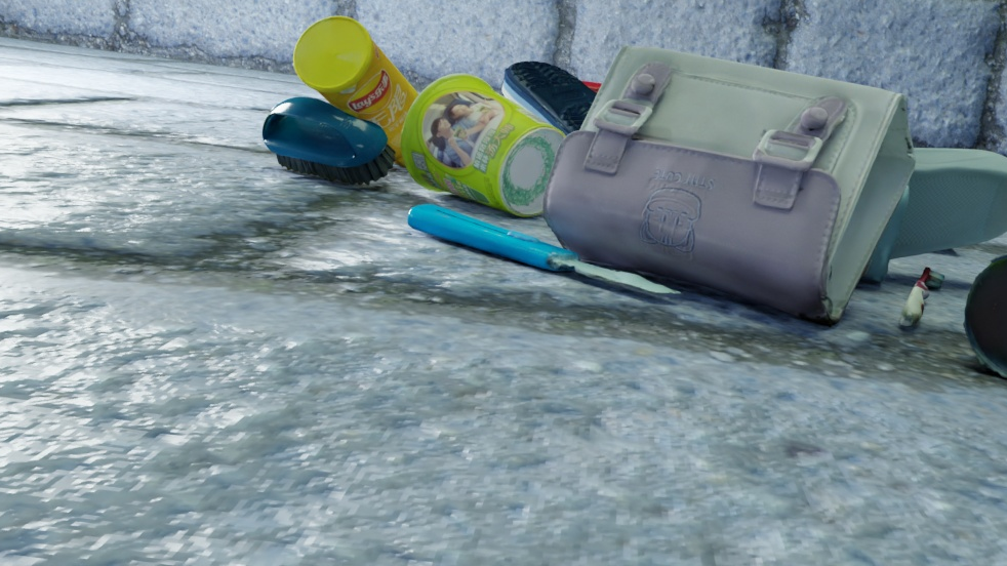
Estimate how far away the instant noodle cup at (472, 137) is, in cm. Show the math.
Edge pixels: (405, 116), (554, 163)
Real size parallel to the image plane ≈ 13.5 cm
Apparent size = √((554 − 405)² + (163 − 116)²) = 156 px
Focal length ≈ 940 px
Depth = focal length × real size ÷ apparent size = 940 × 13.5 ÷ 156 = 81.3 cm
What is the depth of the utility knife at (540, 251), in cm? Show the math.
Edge pixels: (413, 206), (677, 294)
Real size parallel to the image plane ≈ 18.1 cm
Apparent size = √((677 − 413)² + (294 − 206)²) = 278 px
Depth = focal length × real size ÷ apparent size = 940 × 18.1 ÷ 278 = 61.2 cm
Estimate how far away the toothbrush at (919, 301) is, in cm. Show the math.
Edge pixels: (935, 272), (901, 328)
Real size parallel to the image plane ≈ 4.4 cm
Apparent size = √((935 − 901)² + (328 − 272)²) = 66 px
Depth = focal length × real size ÷ apparent size = 940 × 4.4 ÷ 66 = 62.7 cm
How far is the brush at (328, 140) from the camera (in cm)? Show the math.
Edge pixels: (264, 121), (392, 164)
Real size parallel to the image plane ≈ 12.2 cm
Apparent size = √((392 − 264)² + (164 − 121)²) = 135 px
Depth = focal length × real size ÷ apparent size = 940 × 12.2 ÷ 135 = 84.9 cm
